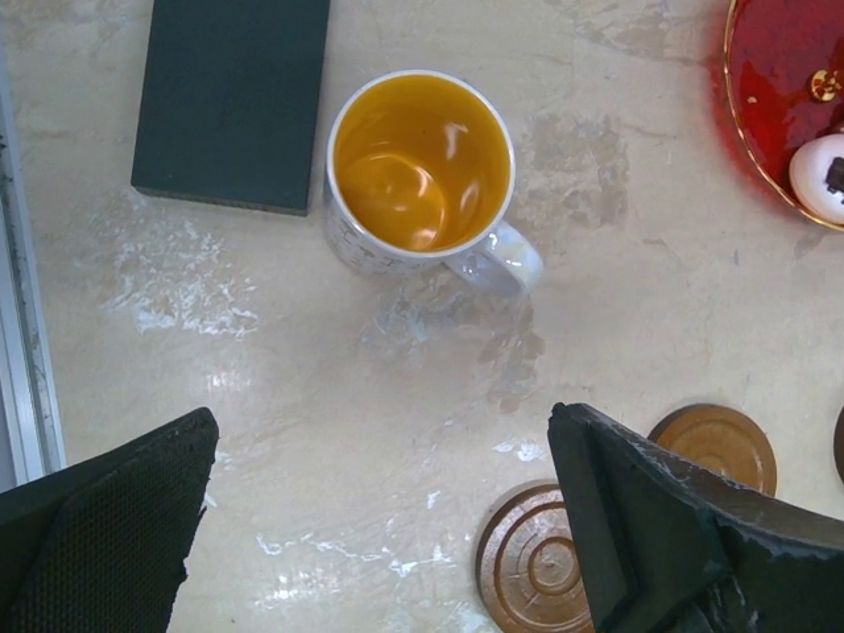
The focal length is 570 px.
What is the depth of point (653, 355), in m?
0.411
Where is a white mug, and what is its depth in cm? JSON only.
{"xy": [420, 154], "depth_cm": 34.9}
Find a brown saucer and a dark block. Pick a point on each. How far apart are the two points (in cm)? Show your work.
Brown saucer: pixel (707, 431), depth ~ 40.7 cm
Dark block: pixel (238, 49), depth ~ 33.4 cm
Gap across the image ~ 39.7 cm
Depth gap = 40.7 - 33.4 = 7.3 cm
Total distance = sqrt(gap across the image**2 + depth gap**2) = sqrt(39.7**2 + 7.3**2) = 40.4 cm
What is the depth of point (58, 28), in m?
0.336
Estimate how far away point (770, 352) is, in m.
0.431
